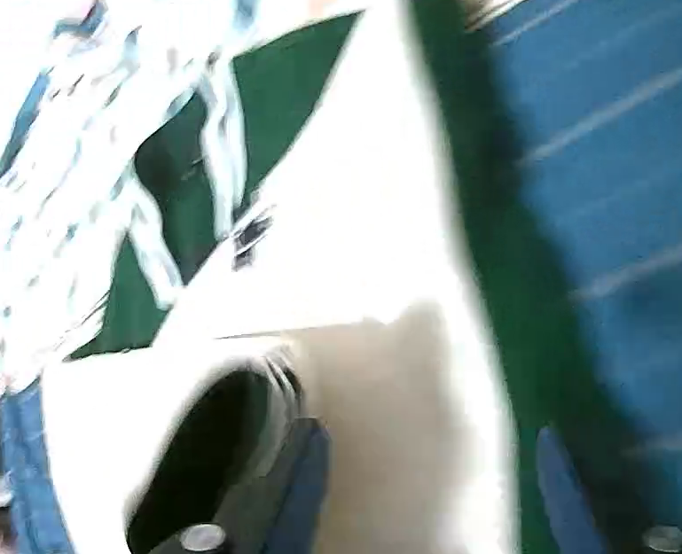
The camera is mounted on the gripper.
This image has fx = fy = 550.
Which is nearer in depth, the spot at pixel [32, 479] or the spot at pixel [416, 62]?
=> the spot at pixel [416, 62]
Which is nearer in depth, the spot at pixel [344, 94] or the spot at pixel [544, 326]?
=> the spot at pixel [544, 326]
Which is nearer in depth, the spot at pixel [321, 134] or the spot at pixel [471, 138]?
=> the spot at pixel [471, 138]
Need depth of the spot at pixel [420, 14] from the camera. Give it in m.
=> 0.285 m
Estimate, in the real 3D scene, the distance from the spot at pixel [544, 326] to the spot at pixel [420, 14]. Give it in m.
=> 0.189 m
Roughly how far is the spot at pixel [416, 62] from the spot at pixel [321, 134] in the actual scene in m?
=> 0.072 m
